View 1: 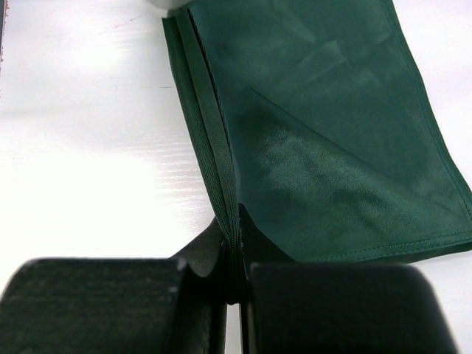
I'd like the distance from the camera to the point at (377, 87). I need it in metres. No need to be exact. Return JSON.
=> {"answer_m": 0.22}
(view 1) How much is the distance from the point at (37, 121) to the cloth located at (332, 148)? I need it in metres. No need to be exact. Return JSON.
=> {"answer_m": 0.21}
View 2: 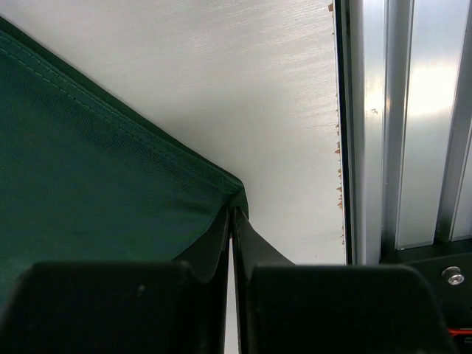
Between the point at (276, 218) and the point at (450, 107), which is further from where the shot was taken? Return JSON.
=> {"answer": "point at (276, 218)"}
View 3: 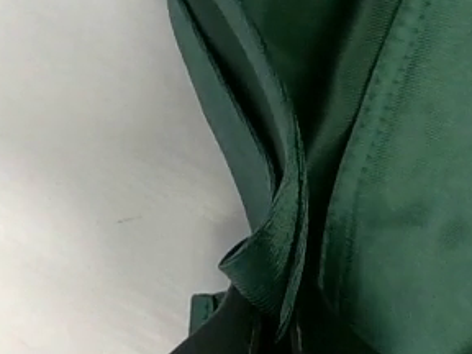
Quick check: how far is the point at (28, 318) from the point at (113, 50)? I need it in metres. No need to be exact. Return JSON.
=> {"answer_m": 0.09}
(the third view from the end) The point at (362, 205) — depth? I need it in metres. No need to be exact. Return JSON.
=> {"answer_m": 0.20}
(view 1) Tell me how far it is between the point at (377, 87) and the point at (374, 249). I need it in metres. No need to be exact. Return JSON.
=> {"answer_m": 0.12}
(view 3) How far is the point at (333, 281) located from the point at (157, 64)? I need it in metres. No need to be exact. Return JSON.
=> {"answer_m": 0.07}
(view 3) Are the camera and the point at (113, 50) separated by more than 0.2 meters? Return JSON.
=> {"answer": false}
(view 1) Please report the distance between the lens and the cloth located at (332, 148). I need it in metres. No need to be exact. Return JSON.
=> {"answer_m": 0.21}
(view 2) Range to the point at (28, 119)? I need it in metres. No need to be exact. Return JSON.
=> {"answer_m": 0.12}
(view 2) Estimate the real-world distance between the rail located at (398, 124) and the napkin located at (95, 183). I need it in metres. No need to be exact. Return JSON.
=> {"answer_m": 0.14}
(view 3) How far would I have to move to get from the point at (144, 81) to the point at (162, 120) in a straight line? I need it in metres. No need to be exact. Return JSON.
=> {"answer_m": 0.01}
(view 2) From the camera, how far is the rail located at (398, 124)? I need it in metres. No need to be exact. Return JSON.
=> {"answer_m": 0.13}
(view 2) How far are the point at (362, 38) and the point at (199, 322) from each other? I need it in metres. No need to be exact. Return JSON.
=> {"answer_m": 0.11}
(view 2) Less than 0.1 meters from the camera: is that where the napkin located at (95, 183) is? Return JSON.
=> {"answer": false}
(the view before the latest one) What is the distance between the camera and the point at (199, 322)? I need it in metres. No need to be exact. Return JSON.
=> {"answer_m": 0.05}
